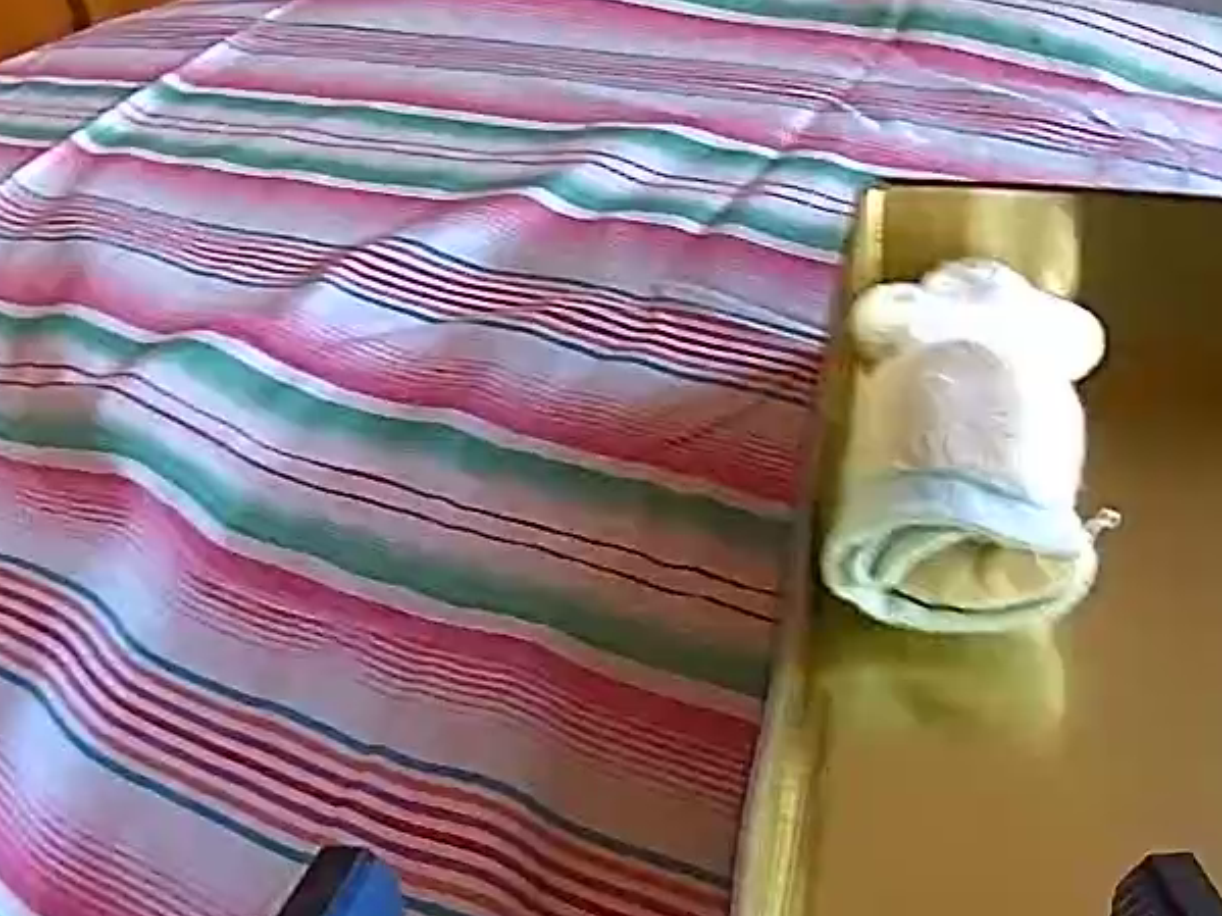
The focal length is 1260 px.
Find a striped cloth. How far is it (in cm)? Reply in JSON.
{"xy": [192, 451], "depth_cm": 32.1}
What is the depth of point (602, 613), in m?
0.286
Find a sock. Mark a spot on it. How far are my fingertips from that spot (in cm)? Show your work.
Where the fingertips would meet: pixel (748, 856), depth ≈ 13.1 cm
Sock: pixel (968, 472), depth ≈ 25.4 cm
Forward = object depth - fingertip depth = 25.4 - 13.1 = 12.3 cm
Right of the fingertips ≈ 4.5 cm
Down from the fingertips ≈ -4.7 cm
Straight-line distance = sqrt(forward^2 + right^2 + down^2) = sqrt(12.3^2 + 4.5^2 + (-4.7)^2) = 13.9 cm
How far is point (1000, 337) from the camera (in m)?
0.293
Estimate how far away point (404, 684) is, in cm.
26.9
